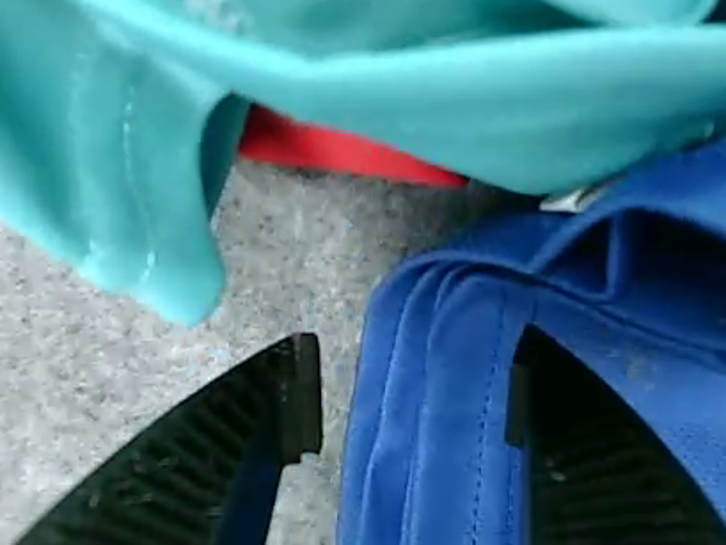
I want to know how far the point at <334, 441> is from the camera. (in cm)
Approx. 15.8 cm

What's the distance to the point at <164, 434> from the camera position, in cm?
Approx. 10.5 cm

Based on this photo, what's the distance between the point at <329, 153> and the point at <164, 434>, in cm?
Approx. 4.5 cm

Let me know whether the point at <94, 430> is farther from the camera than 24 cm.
No

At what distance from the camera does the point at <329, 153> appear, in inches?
Approx. 4.6 in

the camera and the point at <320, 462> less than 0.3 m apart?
Yes

